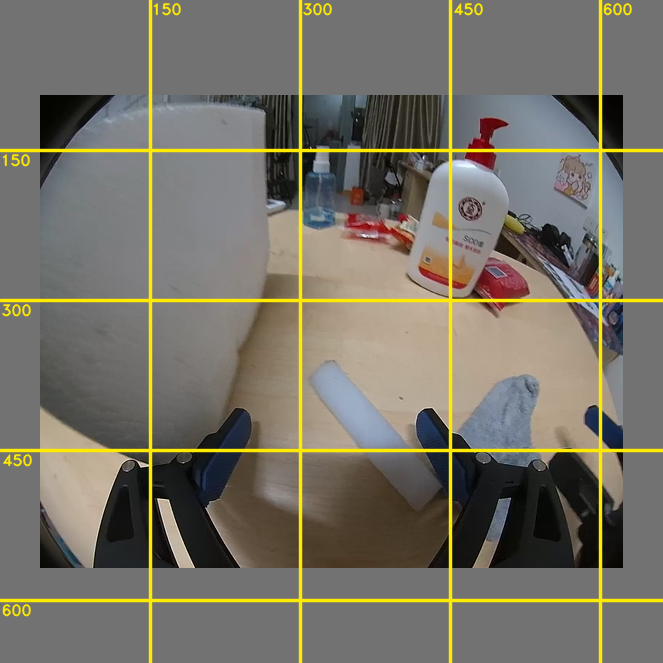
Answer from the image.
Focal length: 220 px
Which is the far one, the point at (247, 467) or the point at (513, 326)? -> The point at (513, 326).
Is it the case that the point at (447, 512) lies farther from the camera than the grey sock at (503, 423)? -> No.
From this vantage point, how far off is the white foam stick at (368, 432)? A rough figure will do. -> 5 in.
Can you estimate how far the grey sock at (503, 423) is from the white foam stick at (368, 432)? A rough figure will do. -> 4 in.
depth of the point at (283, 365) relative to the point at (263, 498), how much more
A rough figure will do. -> 2 in.
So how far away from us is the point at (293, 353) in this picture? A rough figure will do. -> 6 in.
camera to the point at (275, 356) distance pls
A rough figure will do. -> 6 in.
